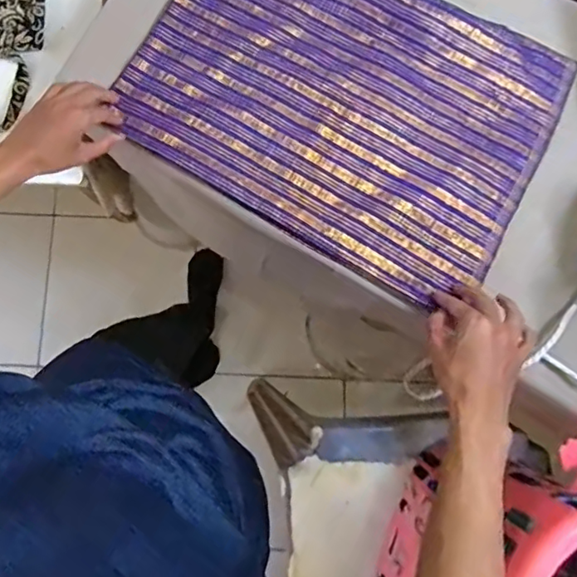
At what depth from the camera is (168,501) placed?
17.58 inches

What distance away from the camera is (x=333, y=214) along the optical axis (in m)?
0.643

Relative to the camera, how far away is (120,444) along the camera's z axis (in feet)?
1.494

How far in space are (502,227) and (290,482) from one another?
0.607 m

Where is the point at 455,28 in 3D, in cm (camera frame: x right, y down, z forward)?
(20.4, -32.3, 64.4)

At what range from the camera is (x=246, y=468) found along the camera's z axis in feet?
2.233

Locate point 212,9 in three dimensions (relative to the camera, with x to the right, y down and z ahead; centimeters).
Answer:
(-9.6, -36.0, 62.7)

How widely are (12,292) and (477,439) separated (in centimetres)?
128.0

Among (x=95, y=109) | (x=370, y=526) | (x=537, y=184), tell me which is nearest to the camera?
(x=95, y=109)

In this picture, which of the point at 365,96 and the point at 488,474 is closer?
the point at 488,474

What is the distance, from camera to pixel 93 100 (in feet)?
1.843

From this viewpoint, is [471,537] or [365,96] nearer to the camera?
[471,537]

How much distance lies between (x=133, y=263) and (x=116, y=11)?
1.006 m

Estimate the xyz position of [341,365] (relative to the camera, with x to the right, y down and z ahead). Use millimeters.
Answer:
(124, 180, 1487)

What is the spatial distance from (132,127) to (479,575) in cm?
52.5

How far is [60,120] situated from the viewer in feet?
1.733

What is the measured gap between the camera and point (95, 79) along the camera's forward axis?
66.1cm

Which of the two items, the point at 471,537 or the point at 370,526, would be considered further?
the point at 370,526

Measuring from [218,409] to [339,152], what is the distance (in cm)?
99.9

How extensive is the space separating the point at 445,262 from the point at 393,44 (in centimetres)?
27.4

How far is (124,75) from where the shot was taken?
60.3 centimetres

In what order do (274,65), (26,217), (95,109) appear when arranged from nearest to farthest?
(95,109) → (274,65) → (26,217)

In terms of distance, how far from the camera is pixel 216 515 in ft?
1.625
